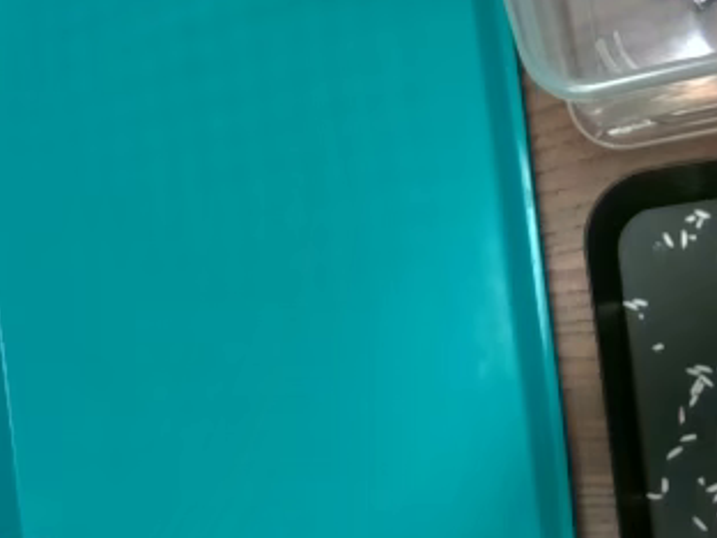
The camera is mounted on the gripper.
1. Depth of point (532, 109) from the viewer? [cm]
31.1 cm
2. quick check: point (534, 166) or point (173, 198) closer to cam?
point (534, 166)
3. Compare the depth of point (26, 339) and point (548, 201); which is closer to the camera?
point (548, 201)
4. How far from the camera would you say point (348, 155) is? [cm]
33.9 cm
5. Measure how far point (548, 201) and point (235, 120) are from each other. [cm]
15.2 cm
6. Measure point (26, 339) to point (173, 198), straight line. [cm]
11.4 cm
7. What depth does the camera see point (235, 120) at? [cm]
36.1 cm
